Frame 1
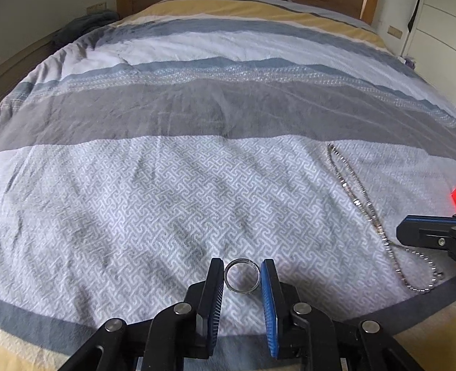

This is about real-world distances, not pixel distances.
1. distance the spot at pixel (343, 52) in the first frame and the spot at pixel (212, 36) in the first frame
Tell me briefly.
~42.0 centimetres
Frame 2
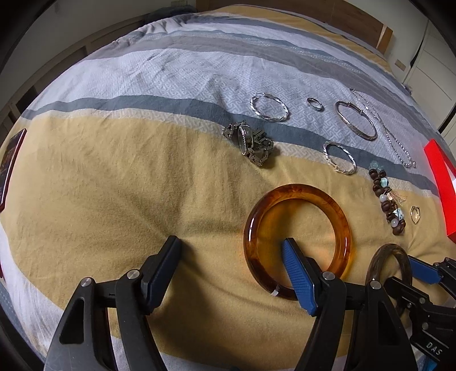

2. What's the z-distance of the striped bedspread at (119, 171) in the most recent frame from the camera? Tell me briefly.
Roughly 10.3 centimetres from the viewpoint.
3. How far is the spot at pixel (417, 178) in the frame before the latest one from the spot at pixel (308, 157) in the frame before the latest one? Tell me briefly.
Approximately 15.3 centimetres.
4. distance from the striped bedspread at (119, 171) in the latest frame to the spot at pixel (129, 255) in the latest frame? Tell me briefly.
5.7 centimetres or so.
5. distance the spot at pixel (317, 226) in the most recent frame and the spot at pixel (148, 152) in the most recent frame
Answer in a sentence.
I get 12.7 centimetres.
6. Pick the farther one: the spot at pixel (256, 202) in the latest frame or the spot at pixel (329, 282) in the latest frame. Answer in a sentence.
I think the spot at pixel (256, 202) in the latest frame.
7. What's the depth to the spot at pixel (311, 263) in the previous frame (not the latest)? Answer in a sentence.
The depth is 14.0 centimetres.
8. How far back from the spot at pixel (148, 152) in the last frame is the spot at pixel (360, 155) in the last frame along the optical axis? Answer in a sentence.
The spot at pixel (360, 155) in the last frame is 3.3 centimetres farther back.
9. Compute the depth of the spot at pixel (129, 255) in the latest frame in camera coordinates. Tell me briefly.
8.3 centimetres.
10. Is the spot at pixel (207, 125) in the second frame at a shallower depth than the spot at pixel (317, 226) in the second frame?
nope
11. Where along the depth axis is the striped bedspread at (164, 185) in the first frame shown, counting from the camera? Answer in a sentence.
That's 17.8 centimetres.
